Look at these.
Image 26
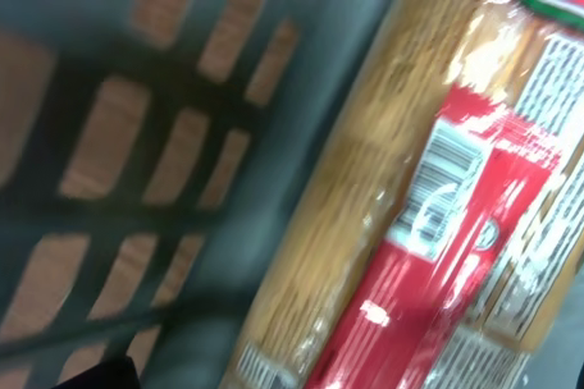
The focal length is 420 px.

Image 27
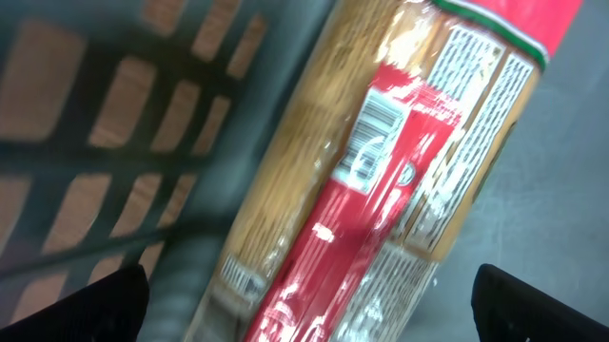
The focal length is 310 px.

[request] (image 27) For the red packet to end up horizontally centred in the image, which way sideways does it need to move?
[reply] left
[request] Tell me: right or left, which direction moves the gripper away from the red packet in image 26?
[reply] left
